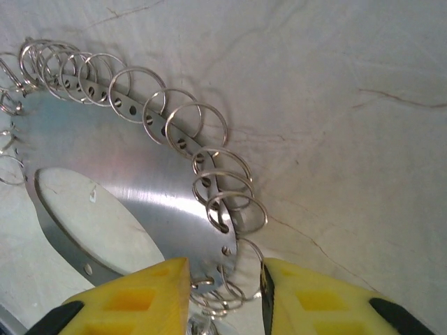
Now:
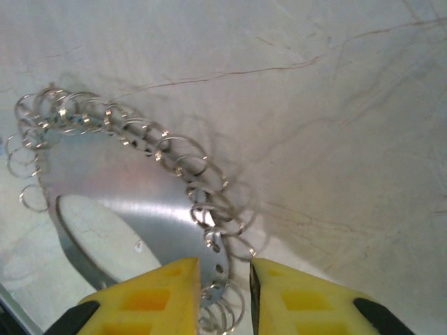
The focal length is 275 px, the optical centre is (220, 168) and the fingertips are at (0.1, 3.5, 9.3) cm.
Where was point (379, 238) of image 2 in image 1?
[308, 143]
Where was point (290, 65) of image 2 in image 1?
out of view
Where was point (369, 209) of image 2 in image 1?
[297, 115]
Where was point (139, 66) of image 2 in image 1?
[84, 3]
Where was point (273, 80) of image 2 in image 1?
out of view
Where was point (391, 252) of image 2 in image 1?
[318, 155]
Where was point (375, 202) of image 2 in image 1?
[302, 107]
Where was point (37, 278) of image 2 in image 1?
[7, 261]
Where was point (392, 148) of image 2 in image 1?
[314, 49]
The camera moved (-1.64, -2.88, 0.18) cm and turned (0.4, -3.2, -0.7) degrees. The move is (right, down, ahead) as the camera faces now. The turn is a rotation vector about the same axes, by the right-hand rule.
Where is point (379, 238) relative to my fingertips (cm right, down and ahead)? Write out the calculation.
Same point in image 1: (308, 143)
Lens distortion: small
Without the rotation = (308, 143) rotated by (-0.4, 3.2, 0.7) degrees = (325, 146)
Disparity in y = 146 - 238 = -92 px
Pixels from centre = 146 - 168 = -22 px
Depth = (focal length * move down - pixels from centre * move ahead) / disparity = (275 * (-2.88) - (-22) * 0.18) / (-92) = (-792 - (-3.96)) / (-92) = -788.04 / (-92) = 8.6 cm
Right of the camera = (x - centre x) * depth / focal length = (379 - 220) * 8.6 / 275 = 5.0 cm
Down from the camera = (y - centre y) * depth / focal length = (238 - 168) * 8.6 / 275 = 2.2 cm
Offset = (right, down, depth) - fingertips = (5.0, 2.2, 8.6) - (0.1, 3.5, 9.3) = (4.9, -1.3, -0.7) cm
Between the fingers? maybe
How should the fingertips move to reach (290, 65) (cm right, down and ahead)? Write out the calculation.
Same point in image 1: out of view, so can't triangulate
Estimated depth ≈ 9.0 cm
Right of the camera = (x - centre x) * depth / focal length = (290 - 220) * 9.0 / 275 = 2.3 cm
Down from the camera = (y - centre y) * depth / focal length = (65 - 168) * 9.0 / 275 = -3.4 cm
Offset = (right, down, depth) - fingertips = (2.3, -3.4, 9.0) - (0.1, 3.5, 9.3) = (2.2, -6.9, -0.3) cm
Between the fingers? no
